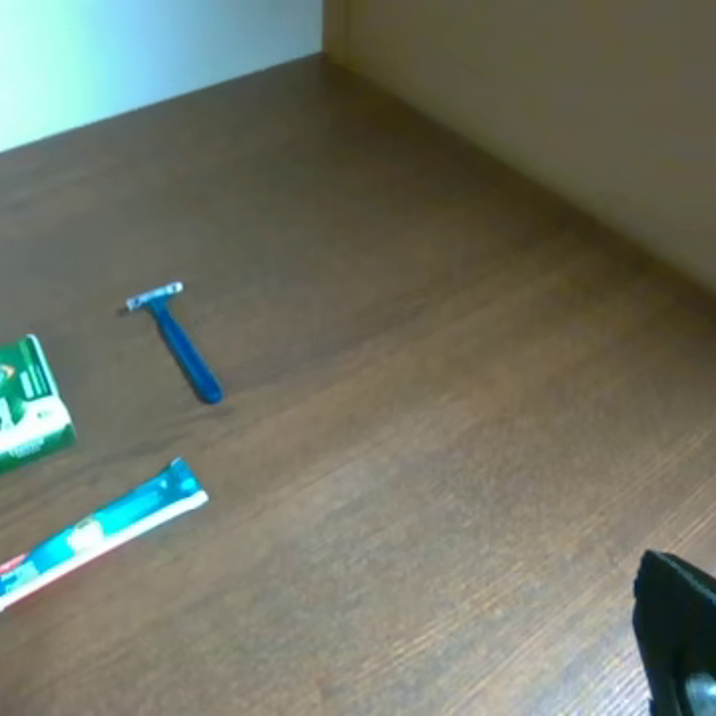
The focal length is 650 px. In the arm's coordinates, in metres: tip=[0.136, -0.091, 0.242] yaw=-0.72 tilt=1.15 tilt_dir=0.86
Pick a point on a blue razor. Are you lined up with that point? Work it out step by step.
Blue razor: at (183, 345)
Going straight down, the gripper lands: below the picture
Error right in the picture ≈ -0.085 m
Error up in the picture ≈ 0.279 m
Picture right, in the arm's axes = (cos(yaw), sin(yaw)) = (cos(-0.72), sin(-0.72)) = (0.752, -0.659)
Picture up, in the arm's axes = (-sin(yaw), cos(yaw)) = (0.659, 0.752)
Move = error right × picture right + error up × picture up = -0.085 × (0.752, -0.659) + 0.279 × (0.659, 0.752) = (0.120, 0.266) m
New position = tip + move = (0.136, -0.091) + (0.120, 0.266) = (0.256, 0.175) m
Distance to move = √(0.120² + 0.266²) = 0.292 m
Lined up (within 0.02 m)? 0.292 ≥ 0.02, so no
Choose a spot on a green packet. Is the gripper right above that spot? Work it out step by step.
Green packet: at (14, 400)
Going straight down, the gripper lands: below the picture
Error right in the picture ≈ -0.182 m
Error up in the picture ≈ 0.212 m
Picture right, in the arm's axes = (cos(yaw), sin(yaw)) = (cos(-0.72), sin(-0.72)) = (0.752, -0.659)
Picture up, in the arm's axes = (-sin(yaw), cos(yaw)) = (0.659, 0.752)
Move = error right × picture right + error up × picture up = -0.182 × (0.752, -0.659) + 0.212 × (0.659, 0.752) = (0.003, 0.279) m
New position = tip + move = (0.136, -0.091) + (0.003, 0.279) = (0.139, 0.188) m
Distance to move = √(0.003² + 0.279²) = 0.279 m
Lined up (within 0.02 m)? 0.279 ≥ 0.02, so no
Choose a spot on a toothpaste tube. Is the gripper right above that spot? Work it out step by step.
Toothpaste tube: at (96, 536)
Going straight down, the gripper lands: below the picture
Error right in the picture ≈ -0.114 m
Error up in the picture ≈ 0.126 m
Picture right, in the arm's axes = (cos(yaw), sin(yaw)) = (cos(-0.72), sin(-0.72)) = (0.752, -0.659)
Picture up, in the arm's axes = (-sin(yaw), cos(yaw)) = (0.659, 0.752)
Move = error right × picture right + error up × picture up = -0.114 × (0.752, -0.659) + 0.126 × (0.659, 0.752) = (-0.003, 0.170) m
New position = tip + move = (0.136, -0.091) + (-0.003, 0.170) = (0.133, 0.079) m
Distance to move = √((-0.003)² + 0.170²) = 0.170 m
Lined up (within 0.02 m)? 0.170 ≥ 0.02, so no
